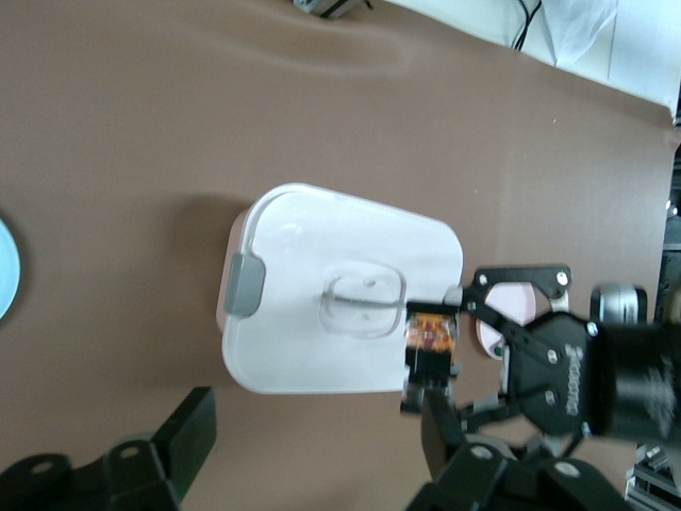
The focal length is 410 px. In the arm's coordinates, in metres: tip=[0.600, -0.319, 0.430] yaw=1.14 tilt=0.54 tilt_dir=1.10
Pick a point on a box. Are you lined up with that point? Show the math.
Box: at (319, 245)
Spot straight below the gripper: (163, 281)
Gap right in the picture ~ 0.147 m
Gap up in the picture ~ 0.047 m
Picture right, in the arm's axes = (cos(yaw), sin(yaw)) = (cos(1.14), sin(1.14)) = (0.418, 0.909)
Picture up, in the arm's axes = (-sin(yaw), cos(yaw)) = (-0.909, 0.418)
Move = gap right * picture right + gap up * picture up = 0.147 * (0.418, 0.909) + 0.047 * (-0.909, 0.418) = (0.019, 0.153) m
Goal = tip + move = (0.600, -0.319) + (0.019, 0.153) = (0.619, -0.166) m
Distance to move = sqrt(0.019**2 + 0.153**2) = 0.154 m
Lined up (within 0.02 m)? 0.154 >= 0.02, so no
